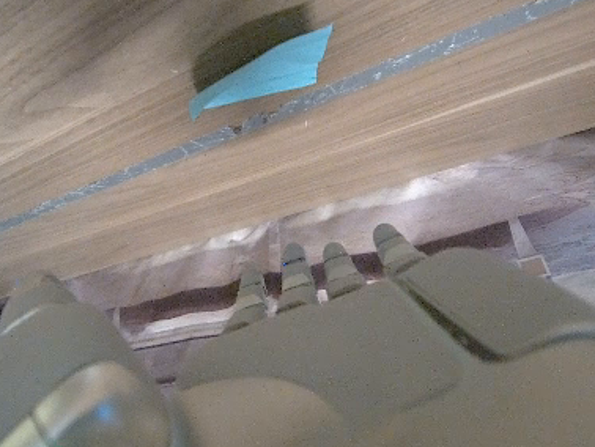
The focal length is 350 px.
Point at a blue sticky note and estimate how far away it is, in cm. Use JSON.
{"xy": [279, 71], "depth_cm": 20.6}
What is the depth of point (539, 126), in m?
0.370
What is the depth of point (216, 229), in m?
0.524
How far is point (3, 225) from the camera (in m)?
0.368
